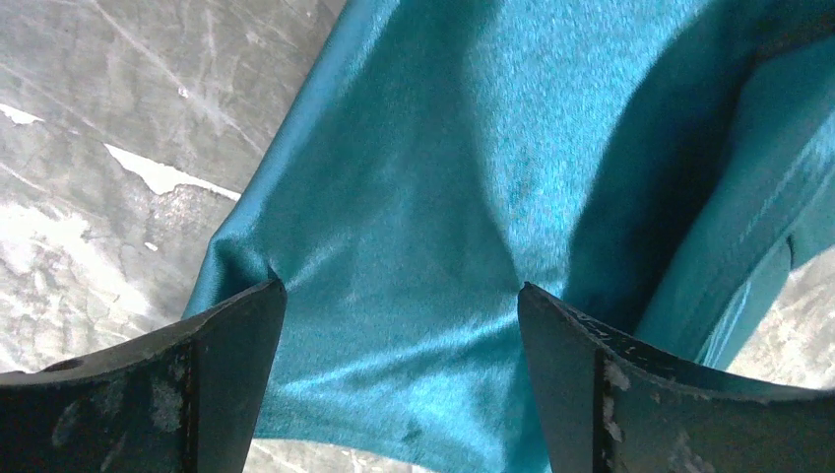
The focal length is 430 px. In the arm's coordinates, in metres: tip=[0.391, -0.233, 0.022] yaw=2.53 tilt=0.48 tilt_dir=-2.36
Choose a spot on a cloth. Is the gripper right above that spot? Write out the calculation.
Cloth: at (569, 145)
Spot straight below the gripper: (398, 281)
Offset right in the image ~ 0.057 m
Offset up in the image ~ 0.049 m
Image right, in the arm's axes = (cos(yaw), sin(yaw)) = (cos(2.53), sin(2.53)) = (-0.819, 0.574)
Image up, in the arm's axes = (-sin(yaw), cos(yaw)) = (-0.574, -0.819)
Move = offset right * image right + offset up * image up = 0.057 * (-0.819, 0.574) + 0.049 * (-0.574, -0.819) = (-0.075, -0.007) m
New position = tip + move = (0.391, -0.233) + (-0.075, -0.007) = (0.316, -0.240) m
Length of the move = sqrt((-0.075)**2 + (-0.007)**2) = 0.075 m
Lined up (within 0.02 m)? 0.075 >= 0.02, so no
